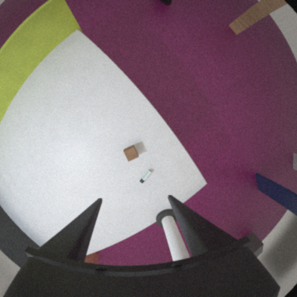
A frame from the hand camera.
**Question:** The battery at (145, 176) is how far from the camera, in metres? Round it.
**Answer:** Approximately 0.42 metres

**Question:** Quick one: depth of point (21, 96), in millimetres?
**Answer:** Approximately 305 millimetres

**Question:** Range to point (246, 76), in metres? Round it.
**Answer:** Approximately 1.07 metres

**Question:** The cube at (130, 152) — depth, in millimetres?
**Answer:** Approximately 377 millimetres

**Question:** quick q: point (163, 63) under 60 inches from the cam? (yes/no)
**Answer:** Yes

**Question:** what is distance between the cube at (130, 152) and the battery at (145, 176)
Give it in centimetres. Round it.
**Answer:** Approximately 10 centimetres

